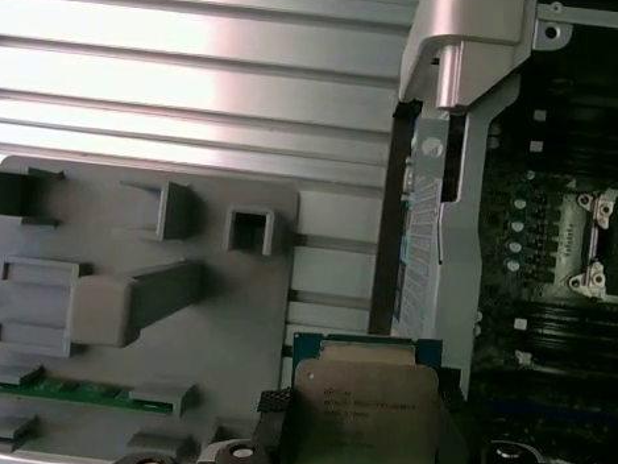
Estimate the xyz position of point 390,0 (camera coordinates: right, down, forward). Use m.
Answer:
(0.059, -0.168, 0.368)

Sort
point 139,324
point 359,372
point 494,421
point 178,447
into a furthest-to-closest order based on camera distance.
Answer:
point 178,447
point 494,421
point 139,324
point 359,372

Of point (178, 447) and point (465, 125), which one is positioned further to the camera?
point (178, 447)

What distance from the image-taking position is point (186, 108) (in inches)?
14.97

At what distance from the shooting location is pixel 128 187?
37.8 cm

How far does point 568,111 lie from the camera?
0.337m

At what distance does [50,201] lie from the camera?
15.05 inches

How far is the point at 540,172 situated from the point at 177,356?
0.921 ft

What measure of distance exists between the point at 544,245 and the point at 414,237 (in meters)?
0.112

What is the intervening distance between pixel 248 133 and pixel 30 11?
0.189 m

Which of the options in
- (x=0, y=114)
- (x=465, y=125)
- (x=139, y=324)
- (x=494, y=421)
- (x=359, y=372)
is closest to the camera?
(x=359, y=372)

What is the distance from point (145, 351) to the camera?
1.241ft

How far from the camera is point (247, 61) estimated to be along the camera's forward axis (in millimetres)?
377

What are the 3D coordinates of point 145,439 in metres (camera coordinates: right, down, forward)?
(-0.111, 0.142, 0.368)

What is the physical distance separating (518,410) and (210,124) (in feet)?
0.945

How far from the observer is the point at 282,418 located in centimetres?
14.1

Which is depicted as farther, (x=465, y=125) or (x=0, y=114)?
(x=0, y=114)

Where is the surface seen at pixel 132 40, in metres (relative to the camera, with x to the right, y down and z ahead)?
(-0.130, -0.141, 0.382)

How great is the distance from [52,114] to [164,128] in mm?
85

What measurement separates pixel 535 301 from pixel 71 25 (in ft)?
1.262

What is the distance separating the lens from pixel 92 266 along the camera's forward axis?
38.0 cm

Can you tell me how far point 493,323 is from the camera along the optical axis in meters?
0.343

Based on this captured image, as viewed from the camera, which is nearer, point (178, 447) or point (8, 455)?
point (178, 447)
